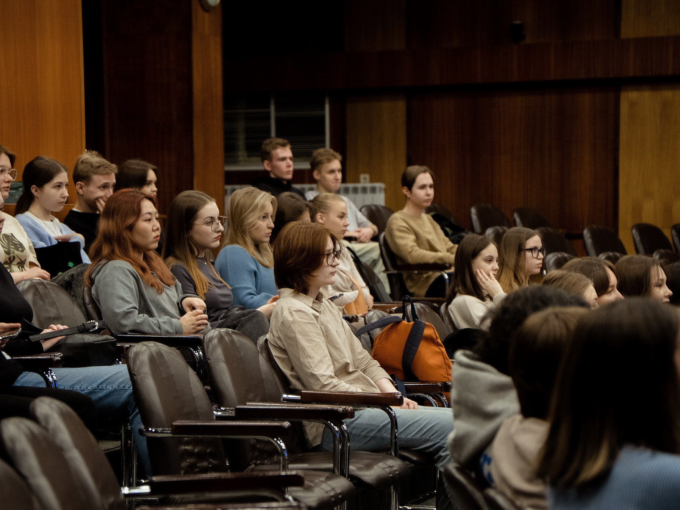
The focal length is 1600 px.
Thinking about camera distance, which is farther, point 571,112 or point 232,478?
point 571,112

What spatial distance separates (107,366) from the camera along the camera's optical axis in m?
5.54

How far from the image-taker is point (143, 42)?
13403 millimetres

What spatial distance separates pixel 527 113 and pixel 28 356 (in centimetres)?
1215

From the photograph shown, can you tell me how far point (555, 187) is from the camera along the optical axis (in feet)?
54.8

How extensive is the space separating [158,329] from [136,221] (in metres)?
0.51

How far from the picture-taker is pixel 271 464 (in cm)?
465

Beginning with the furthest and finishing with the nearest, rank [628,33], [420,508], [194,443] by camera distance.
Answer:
1. [628,33]
2. [420,508]
3. [194,443]

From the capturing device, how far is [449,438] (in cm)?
311

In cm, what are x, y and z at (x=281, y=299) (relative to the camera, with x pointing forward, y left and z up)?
(526, 19, -15)

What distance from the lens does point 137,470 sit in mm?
6055

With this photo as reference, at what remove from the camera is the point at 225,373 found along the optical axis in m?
4.69

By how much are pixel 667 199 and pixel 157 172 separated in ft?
18.8

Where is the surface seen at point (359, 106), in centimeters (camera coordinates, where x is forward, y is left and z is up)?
(1756, -21, 163)

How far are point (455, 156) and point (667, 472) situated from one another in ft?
49.3

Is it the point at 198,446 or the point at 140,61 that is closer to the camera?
the point at 198,446

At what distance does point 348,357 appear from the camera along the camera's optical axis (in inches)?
212

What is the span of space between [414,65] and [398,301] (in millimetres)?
6719

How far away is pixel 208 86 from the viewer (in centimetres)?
1363

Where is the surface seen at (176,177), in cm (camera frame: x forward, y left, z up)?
(1344, 138, 65)

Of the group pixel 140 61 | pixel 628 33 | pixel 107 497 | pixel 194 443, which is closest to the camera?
pixel 107 497

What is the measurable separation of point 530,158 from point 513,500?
1439 centimetres

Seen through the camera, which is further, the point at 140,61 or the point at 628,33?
the point at 628,33
